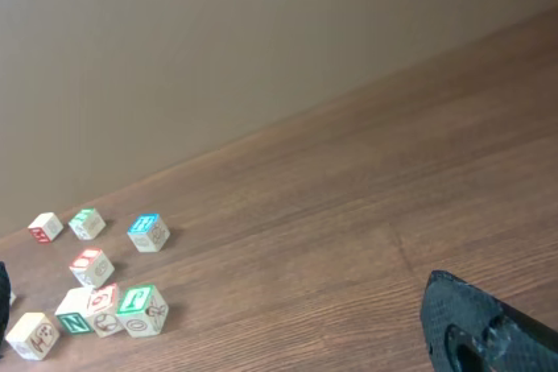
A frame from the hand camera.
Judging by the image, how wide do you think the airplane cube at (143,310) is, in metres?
0.041 metres
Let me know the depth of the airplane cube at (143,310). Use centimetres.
35.4 centimetres
